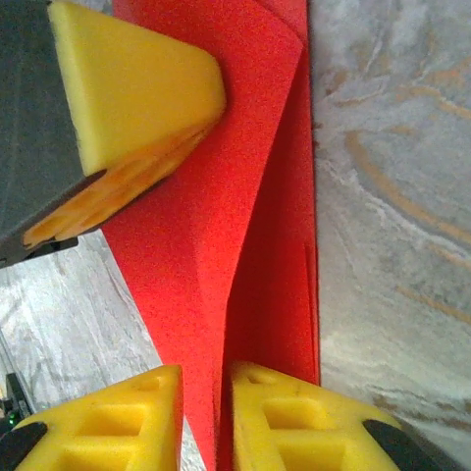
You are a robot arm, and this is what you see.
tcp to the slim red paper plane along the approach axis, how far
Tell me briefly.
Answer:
2.1 cm more.
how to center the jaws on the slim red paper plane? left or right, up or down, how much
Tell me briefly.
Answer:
0.2 cm to the right and 2.5 cm up.
